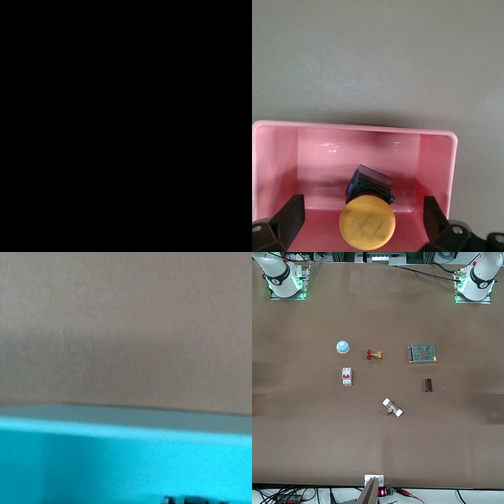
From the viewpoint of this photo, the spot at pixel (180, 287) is 17 cm away.
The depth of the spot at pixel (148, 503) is 19 cm.
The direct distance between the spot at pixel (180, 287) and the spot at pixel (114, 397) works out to 6 cm.
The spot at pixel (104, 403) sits 19 cm from the camera.
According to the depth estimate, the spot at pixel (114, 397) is 19 cm from the camera.
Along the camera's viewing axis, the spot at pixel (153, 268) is 18 cm out.
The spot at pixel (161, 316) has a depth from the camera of 18 cm.
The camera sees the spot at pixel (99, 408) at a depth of 18 cm.
